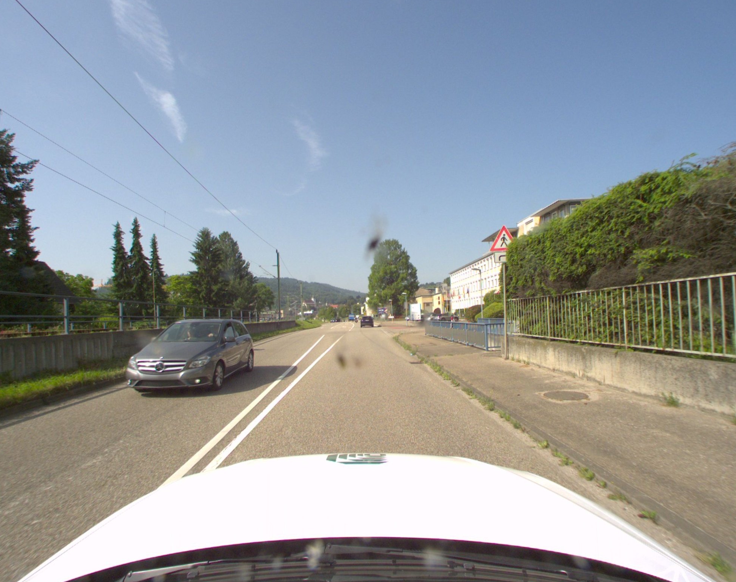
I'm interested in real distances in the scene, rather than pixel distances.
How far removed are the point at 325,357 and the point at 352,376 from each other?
16.5 ft

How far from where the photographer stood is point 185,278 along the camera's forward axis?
6360 cm

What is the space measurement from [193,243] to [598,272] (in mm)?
67659

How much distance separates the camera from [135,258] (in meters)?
46.2

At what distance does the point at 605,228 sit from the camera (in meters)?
6.54

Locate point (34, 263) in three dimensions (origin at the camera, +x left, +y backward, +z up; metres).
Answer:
(30.19, -31.68, 2.42)

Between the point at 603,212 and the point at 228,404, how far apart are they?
732 cm

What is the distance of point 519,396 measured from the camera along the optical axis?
643 centimetres

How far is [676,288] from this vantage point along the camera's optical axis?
5369 mm

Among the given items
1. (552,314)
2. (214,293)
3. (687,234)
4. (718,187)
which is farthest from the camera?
(214,293)

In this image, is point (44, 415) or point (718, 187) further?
point (44, 415)

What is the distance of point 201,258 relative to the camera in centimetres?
6421

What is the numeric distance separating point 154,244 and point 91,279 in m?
26.1

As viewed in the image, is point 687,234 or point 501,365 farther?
point 501,365

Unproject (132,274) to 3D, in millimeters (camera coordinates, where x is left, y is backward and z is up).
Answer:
(30328, -45654, 2074)

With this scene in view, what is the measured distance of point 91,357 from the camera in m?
9.73

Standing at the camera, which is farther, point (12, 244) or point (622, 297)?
point (12, 244)

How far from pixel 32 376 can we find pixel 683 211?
12458mm

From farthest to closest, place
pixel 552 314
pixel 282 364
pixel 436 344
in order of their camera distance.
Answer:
pixel 436 344 > pixel 282 364 > pixel 552 314

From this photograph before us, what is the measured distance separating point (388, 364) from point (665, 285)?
7678 millimetres

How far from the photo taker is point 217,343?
28.1ft

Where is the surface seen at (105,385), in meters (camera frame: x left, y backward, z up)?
(6.15, -8.12, -2.19)

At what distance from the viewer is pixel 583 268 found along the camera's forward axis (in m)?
7.44
